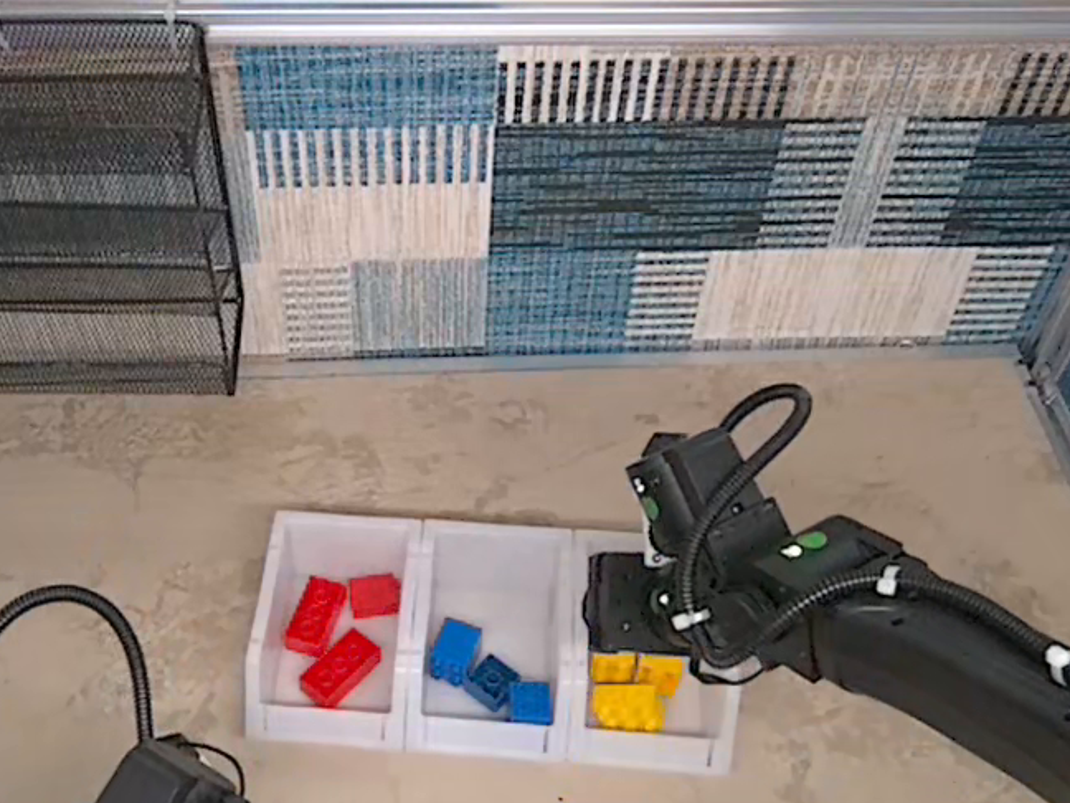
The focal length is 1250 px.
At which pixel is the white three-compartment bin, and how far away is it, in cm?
(367, 627), 102.0 cm
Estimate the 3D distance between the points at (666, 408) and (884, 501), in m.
0.212
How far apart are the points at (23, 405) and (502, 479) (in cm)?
46.2
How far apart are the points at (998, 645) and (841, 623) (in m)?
0.076
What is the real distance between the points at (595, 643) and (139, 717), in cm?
30.1
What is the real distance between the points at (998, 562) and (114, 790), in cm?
79.1
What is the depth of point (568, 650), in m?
0.937
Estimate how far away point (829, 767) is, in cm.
96.1
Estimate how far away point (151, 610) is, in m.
1.055
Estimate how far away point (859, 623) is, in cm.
60.9
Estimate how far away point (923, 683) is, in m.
0.586
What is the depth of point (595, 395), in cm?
120.3
